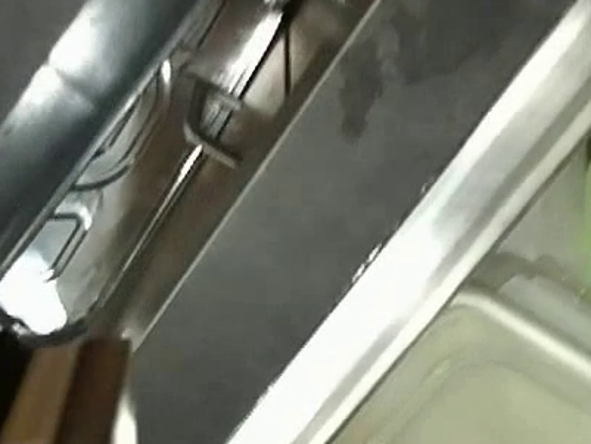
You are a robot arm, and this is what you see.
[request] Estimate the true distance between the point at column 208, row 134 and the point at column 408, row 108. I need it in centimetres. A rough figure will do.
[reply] Approximately 10 cm
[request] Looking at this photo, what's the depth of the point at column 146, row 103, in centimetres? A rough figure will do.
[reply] Approximately 44 cm
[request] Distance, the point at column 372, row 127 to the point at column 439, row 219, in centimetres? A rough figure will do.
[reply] Approximately 5 cm
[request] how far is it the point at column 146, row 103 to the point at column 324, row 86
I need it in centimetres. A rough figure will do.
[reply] Approximately 9 cm
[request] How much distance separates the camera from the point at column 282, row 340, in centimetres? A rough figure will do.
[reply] Approximately 44 cm
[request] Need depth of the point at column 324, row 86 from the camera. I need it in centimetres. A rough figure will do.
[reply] Approximately 40 cm
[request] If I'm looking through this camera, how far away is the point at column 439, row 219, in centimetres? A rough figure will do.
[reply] Approximately 42 cm
